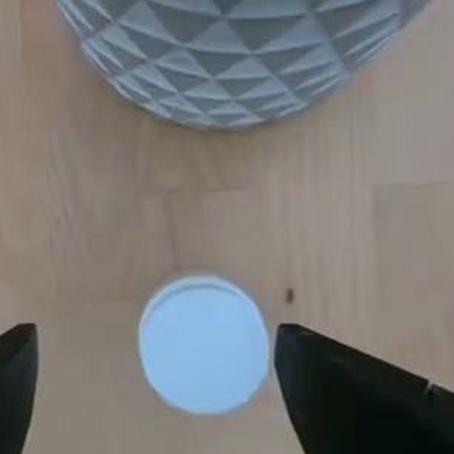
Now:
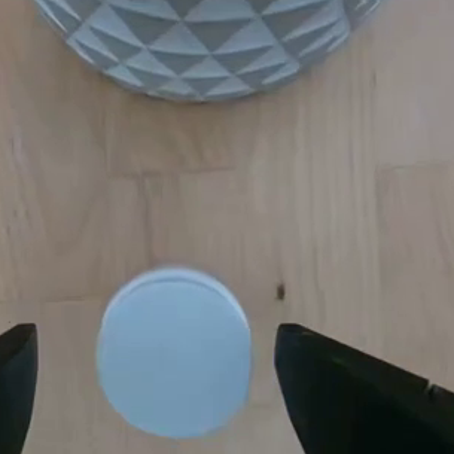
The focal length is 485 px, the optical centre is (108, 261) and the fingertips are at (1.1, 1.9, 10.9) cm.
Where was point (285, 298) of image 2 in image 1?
[294, 301]
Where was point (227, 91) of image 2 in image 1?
[244, 122]
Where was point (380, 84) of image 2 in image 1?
[377, 117]
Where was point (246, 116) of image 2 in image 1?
[260, 144]
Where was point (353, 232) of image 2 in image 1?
[354, 244]
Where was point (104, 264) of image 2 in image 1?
[136, 269]
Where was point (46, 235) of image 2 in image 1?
[84, 244]
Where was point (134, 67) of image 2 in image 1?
[167, 104]
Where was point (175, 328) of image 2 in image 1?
[210, 326]
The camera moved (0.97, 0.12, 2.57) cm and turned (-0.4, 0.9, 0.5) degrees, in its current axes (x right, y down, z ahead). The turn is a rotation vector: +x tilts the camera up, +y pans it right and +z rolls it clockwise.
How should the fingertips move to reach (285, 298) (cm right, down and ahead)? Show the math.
Match in image 1: (294, 301)
Lens distortion: small
With the camera's turn undone = (294, 301) rotated by (0.4, -0.9, -0.5) degrees = (286, 296)
Parallax in y = 296 - 298 = -2 px, too small to triangulate
Depth: about 17.3 cm
Right of the camera = (x - centre x) * depth / focal length = (285 - 108) * 17.3 / 485 = 6.3 cm
Down from the camera = (y - centre y) * depth / focal length = (298 - 261) * 17.3 / 485 = 1.3 cm
Offset = (right, down, depth) - fingertips = (6.3, 1.3, 17.3) - (1.1, 1.9, 10.9) = (5.2, -0.6, 6.4) cm
Between the fingers? no
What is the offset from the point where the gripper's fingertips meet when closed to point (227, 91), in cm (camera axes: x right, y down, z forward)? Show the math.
Match in image 1: (244, 122)
Lens distortion: small
With the camera's turn undone = (244, 122) rotated by (0.4, -0.9, -0.5) degrees = (235, 118)
Parallax in y = 118 - 91 = 27 px
Pixels from centre = 118 - 261 = -143 px
Depth = (focal length * move down - pixels from centre * move ahead) / parallax = (485 * 0.12 - (-143) * 2.57) / 27 = (58.2 - (-367.51)) / 27 = 425.71 / 27 = 15.8 cm
Right of the camera = (x - centre x) * depth / focal length = (227 - 108) * 15.8 / 485 = 3.9 cm
Down from the camera = (y - centre y) * depth / focal length = (91 - 261) * 15.8 / 485 = -5.5 cm
Offset = (right, down, depth) - fingertips = (3.9, -5.5, 15.8) - (1.1, 1.9, 10.9) = (2.8, -7.4, 4.9) cm
Between the fingers? no
